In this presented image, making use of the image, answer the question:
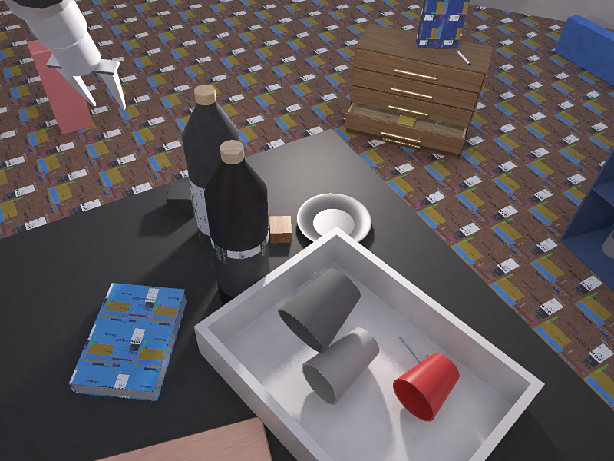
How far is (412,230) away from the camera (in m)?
1.012

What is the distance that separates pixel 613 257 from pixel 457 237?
0.584m

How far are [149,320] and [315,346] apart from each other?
0.869ft

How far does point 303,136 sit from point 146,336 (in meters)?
1.764

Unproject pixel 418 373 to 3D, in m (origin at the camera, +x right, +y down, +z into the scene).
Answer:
(0.156, 0.200, 0.730)

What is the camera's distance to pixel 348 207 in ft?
3.394

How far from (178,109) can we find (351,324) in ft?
6.489

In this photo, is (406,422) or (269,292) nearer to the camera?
(406,422)

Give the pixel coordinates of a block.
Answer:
(280, 229)

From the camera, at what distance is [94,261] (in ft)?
3.061

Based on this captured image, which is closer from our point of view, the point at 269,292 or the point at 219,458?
the point at 219,458

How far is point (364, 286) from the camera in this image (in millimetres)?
912

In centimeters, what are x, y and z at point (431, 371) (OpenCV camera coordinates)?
(17.5, 19.7, 73.2)

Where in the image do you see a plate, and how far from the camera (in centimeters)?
[332,215], 102.6 centimeters

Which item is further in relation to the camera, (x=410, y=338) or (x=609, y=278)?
(x=609, y=278)

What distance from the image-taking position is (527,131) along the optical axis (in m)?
2.530

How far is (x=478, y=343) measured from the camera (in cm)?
76.0

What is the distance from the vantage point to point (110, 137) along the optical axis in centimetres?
238.8

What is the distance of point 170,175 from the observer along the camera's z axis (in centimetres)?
222.5
